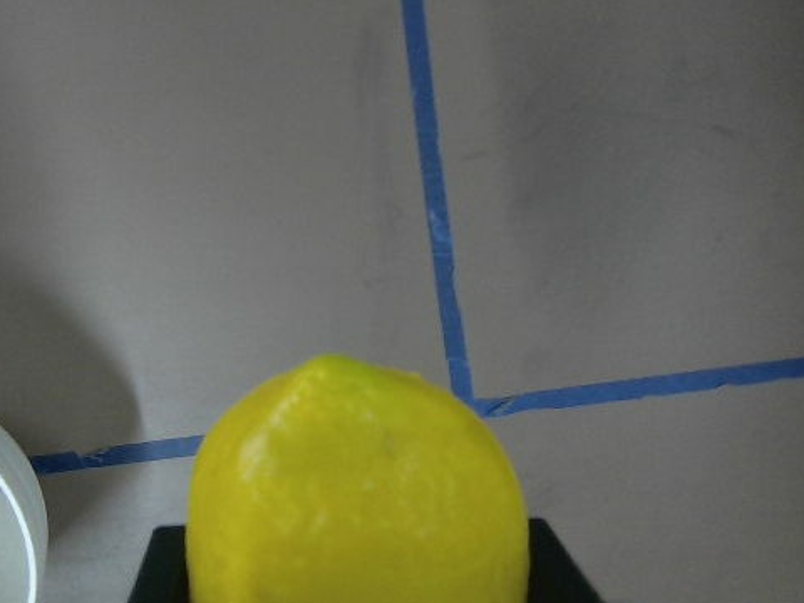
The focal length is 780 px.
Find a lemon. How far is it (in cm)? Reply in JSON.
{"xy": [359, 526], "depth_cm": 11.6}
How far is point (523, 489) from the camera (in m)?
0.379
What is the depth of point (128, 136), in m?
0.358
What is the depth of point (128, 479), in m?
0.388
